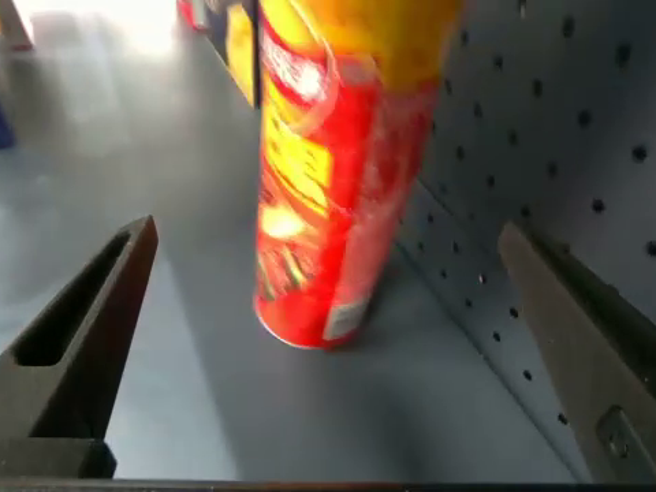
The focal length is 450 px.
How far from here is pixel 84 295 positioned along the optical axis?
0.285ft

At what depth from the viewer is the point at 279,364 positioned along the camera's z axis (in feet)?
0.77

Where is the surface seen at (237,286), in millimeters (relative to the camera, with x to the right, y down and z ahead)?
(-56, 24, 268)

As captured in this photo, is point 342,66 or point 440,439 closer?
point 342,66

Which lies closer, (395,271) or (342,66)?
(342,66)

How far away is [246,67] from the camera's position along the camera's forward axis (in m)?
0.40

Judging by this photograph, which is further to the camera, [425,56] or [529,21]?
[529,21]

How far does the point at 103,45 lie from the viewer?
467mm

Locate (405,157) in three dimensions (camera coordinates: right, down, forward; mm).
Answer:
(28, -33, 167)

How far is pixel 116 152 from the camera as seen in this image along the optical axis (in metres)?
0.34

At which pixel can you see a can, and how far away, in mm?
[336,178], 166 mm

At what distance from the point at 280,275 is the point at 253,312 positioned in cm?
5.3

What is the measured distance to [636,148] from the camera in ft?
0.52

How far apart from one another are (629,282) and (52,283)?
28.2 cm

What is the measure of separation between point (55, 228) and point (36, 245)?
0.02m

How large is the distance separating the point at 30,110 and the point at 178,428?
319 mm

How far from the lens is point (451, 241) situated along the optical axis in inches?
10.16

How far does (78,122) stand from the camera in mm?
363
